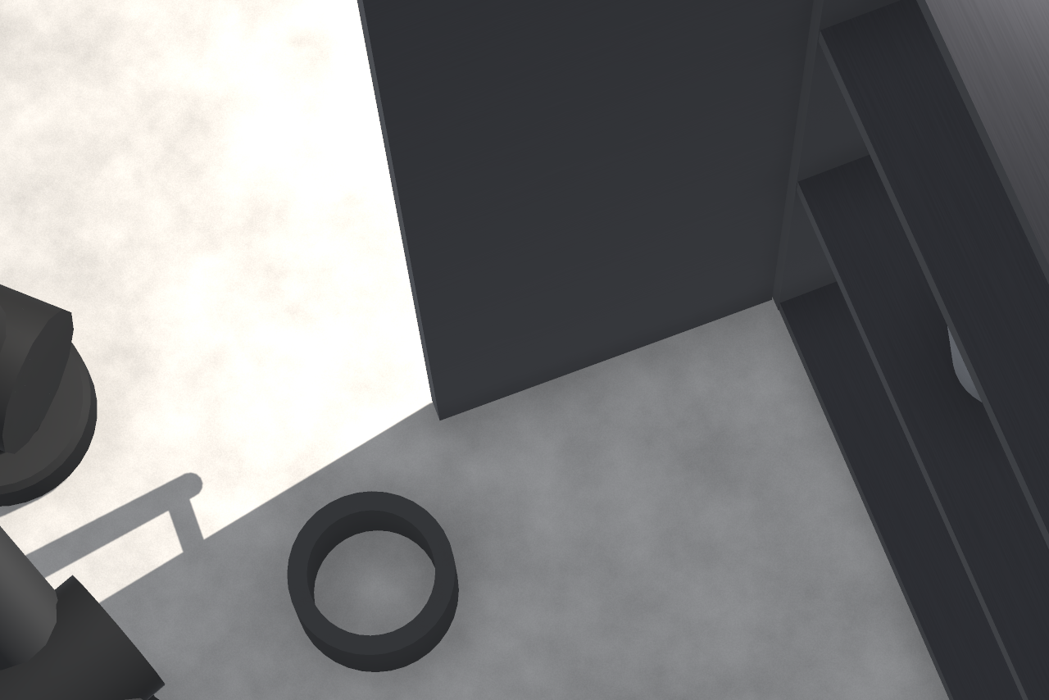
Width across the roll of tape, please. Reply in plain English. Answer: My estimate is 0.10 metres.
Let me know the depth of the roll of tape. Reply in plain English. Answer: Around 1.97 metres.
